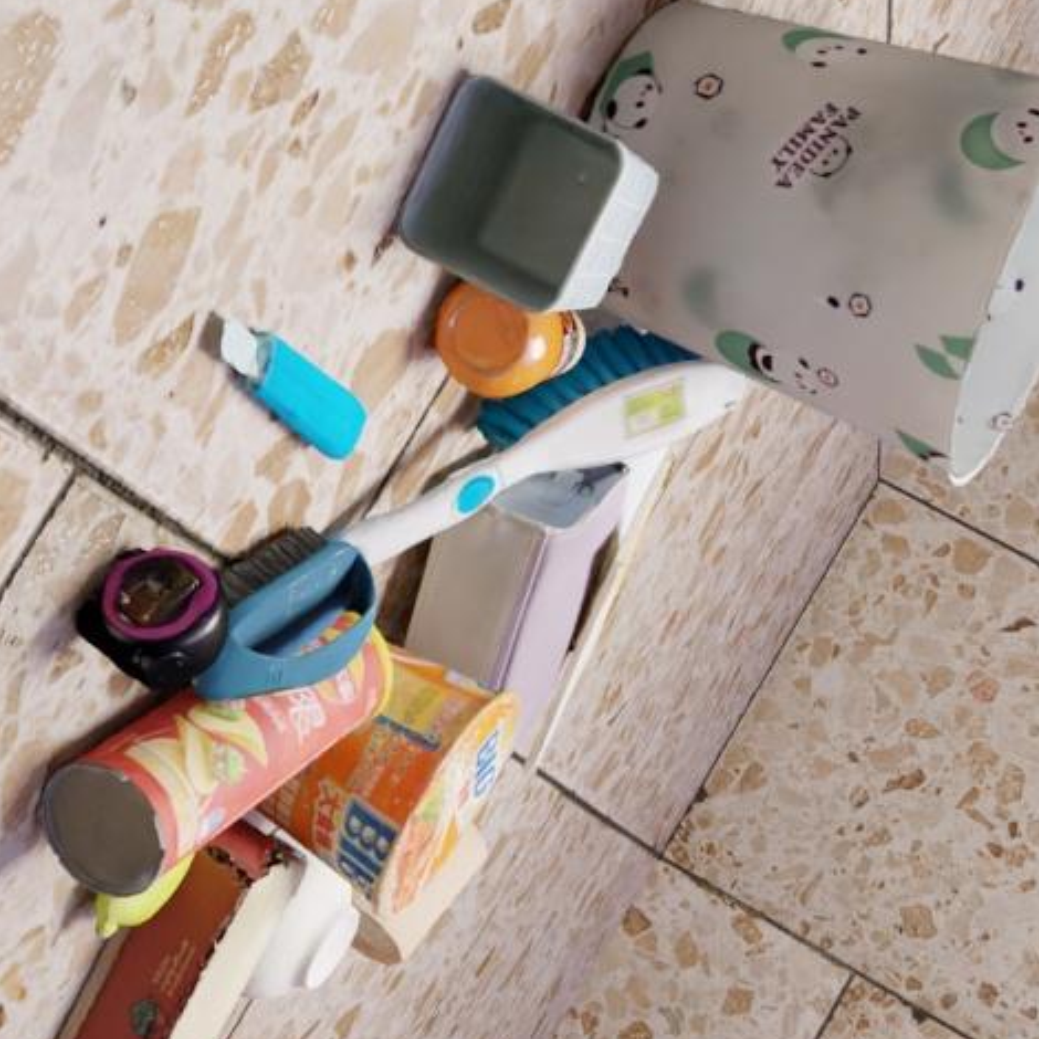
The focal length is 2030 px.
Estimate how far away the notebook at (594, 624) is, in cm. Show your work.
Edges: (655, 454), (530, 766)
True size ≈ 22.9 cm
Apparent size = √((655 - 530)² + (766 - 454)²) = 336 px
Distance = focal length · true size / apparent size = 2030 · 22.9 / 336 = 138.4 cm
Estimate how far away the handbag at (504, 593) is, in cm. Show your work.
Edges: (629, 471), (516, 749)
True size ≈ 19.0 cm
Apparent size = √((629 - 516)² + (749 - 471)²) = 300 px
Distance = focal length · true size / apparent size = 2030 · 19.0 / 300 = 128.6 cm
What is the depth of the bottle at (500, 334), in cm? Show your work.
Edges: (435, 313), (582, 354)
True size ≈ 8.4 cm
Apparent size = √((582 - 435)² + (354 - 313)²) = 153 px
Distance = focal length · true size / apparent size = 2030 · 8.4 / 153 = 111.5 cm
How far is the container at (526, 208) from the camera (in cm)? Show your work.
Edges: (424, 151), (628, 251)
True size ≈ 11.1 cm
Apparent size = √((628 - 424)² + (251 - 151)²) = 227 px
Distance = focal length · true size / apparent size = 2030 · 11.1 / 227 = 99.3 cm
